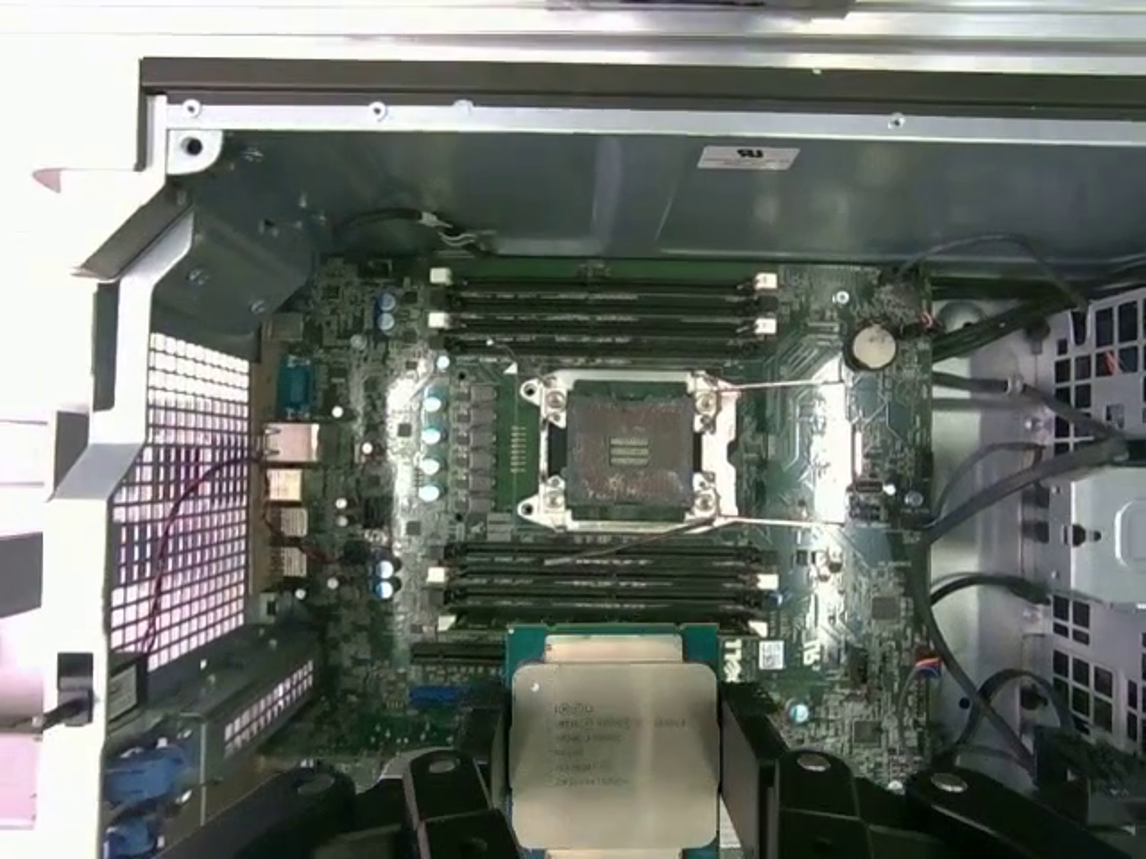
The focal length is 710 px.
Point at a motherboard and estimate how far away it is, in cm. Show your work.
Position in the image: (511, 442)
Edges: (265, 520), (923, 520)
Size in the image = 923 - 265 = 658 px
Actual size ≈ 30.3 cm
Depth = focal length × actual size / size in the image = 710 × 30.3 / 658 = 32.7 cm
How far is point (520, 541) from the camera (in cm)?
33.3
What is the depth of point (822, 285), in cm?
33.7
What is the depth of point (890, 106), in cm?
18.7
